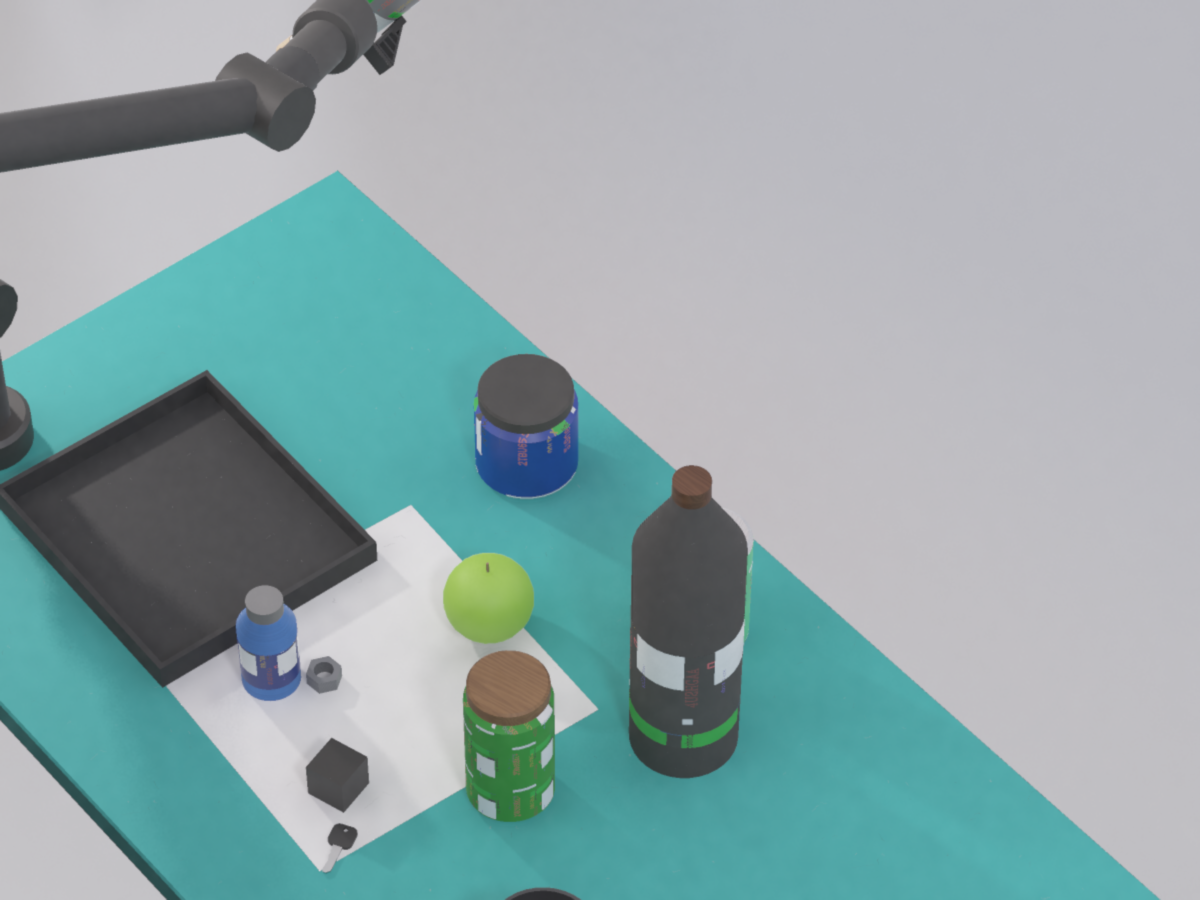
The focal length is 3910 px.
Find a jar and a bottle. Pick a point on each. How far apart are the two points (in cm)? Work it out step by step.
Jar: at (526, 426), depth ≈ 322.2 cm
Bottle: at (268, 645), depth ≈ 309.8 cm
Offset in the image plane ≈ 26.7 cm
Depth offset = 322.2 - 309.8 = 12.4 cm
Straight-line distance = sqrt(offset in the image plane^2 + depth offset^2) = sqrt(26.7^2 + 12.4^2) = 29.4 cm
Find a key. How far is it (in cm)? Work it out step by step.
Position in the image: (339, 843)
Edges: (324, 873), (347, 826)
Apparent span = sqrt((347 - 324)^2 + (873 - 826)^2) = 52 px
True span ≈ 4.3 cm
Depth = focal length * true span / apparent span = 3910 * 4.3 / 52 = 323.3 cm
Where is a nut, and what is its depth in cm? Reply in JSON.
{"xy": [324, 667], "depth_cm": 316.5}
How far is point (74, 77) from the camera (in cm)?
495.4
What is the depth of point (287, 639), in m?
3.104
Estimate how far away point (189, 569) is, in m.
3.237
